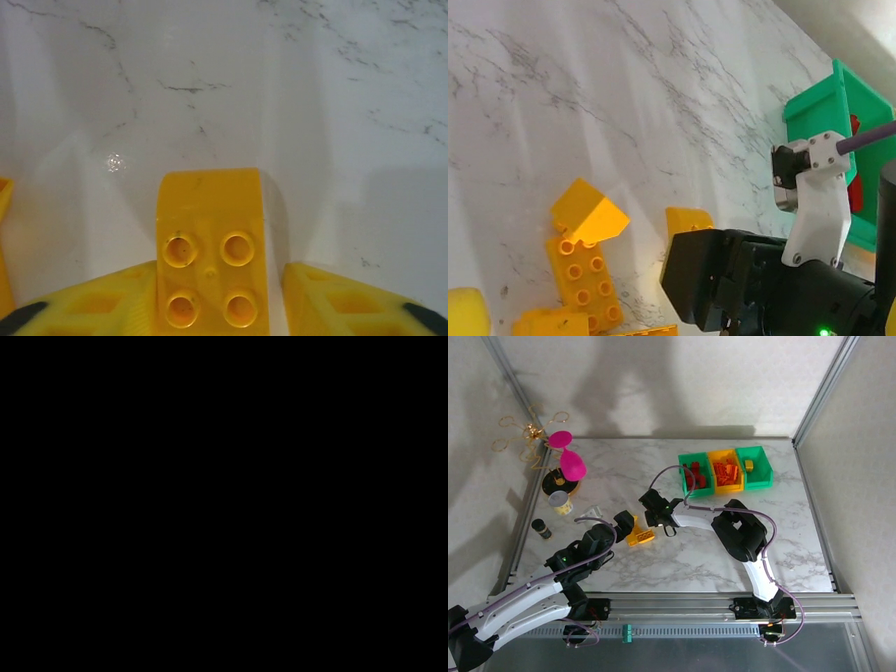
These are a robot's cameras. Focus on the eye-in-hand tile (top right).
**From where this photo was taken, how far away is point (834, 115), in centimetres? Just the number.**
40.9

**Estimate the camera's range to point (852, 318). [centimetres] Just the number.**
18.0

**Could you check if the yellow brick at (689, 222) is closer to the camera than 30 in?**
Yes

